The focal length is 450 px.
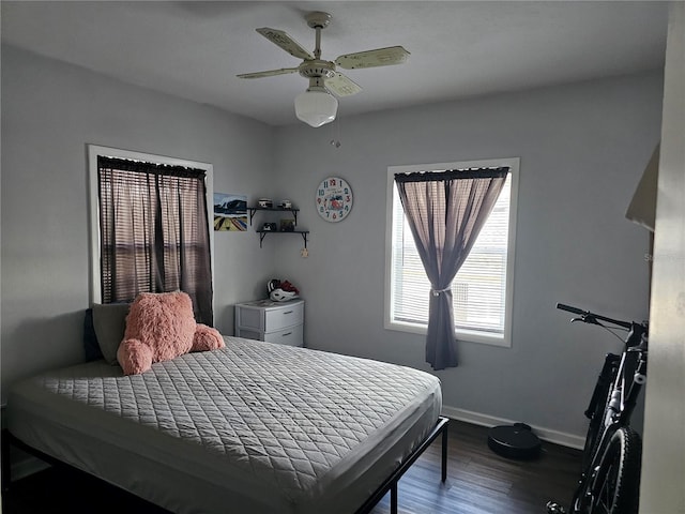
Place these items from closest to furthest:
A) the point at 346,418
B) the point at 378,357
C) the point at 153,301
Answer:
the point at 346,418, the point at 153,301, the point at 378,357

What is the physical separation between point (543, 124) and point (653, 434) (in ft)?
10.5

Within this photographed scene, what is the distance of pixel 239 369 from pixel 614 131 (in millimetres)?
2972

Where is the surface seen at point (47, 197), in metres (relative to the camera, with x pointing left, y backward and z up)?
(1.88, -2.87, 0.38)

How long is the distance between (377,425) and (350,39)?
2033 mm

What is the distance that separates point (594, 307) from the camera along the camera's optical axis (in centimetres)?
319

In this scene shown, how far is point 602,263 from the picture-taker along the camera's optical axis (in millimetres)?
3152

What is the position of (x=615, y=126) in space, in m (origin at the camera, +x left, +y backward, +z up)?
(-1.86, -3.06, 0.88)

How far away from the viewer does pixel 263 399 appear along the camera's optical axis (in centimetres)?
240

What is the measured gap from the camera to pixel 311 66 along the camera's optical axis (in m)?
2.23

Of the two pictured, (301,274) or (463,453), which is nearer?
(463,453)

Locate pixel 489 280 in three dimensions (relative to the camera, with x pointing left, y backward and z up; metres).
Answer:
(-1.20, -3.66, -0.19)

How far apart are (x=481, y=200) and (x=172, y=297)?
8.08 ft

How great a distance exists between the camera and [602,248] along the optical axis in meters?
3.14

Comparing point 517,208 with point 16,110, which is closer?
point 16,110

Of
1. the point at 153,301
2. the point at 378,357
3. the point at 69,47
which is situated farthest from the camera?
the point at 378,357

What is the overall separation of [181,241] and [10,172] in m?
1.28

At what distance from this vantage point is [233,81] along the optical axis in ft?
10.6

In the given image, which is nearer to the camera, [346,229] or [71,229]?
[71,229]

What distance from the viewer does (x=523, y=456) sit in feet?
10.1

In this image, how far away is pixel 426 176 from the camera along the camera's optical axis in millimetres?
3771

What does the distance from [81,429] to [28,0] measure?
2066mm

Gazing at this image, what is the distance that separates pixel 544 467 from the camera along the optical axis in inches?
118
